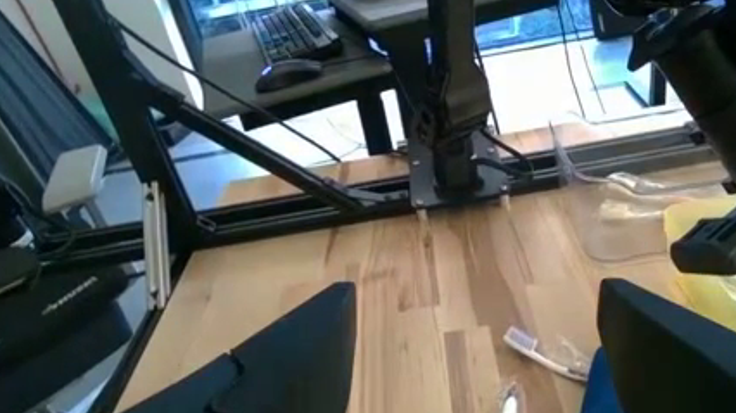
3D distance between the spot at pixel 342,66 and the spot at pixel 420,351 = 71.7 centimeters
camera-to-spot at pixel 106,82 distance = 64.9 centimeters
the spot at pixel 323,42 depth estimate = 116.7 centimeters
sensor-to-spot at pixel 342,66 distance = 110.6 centimeters
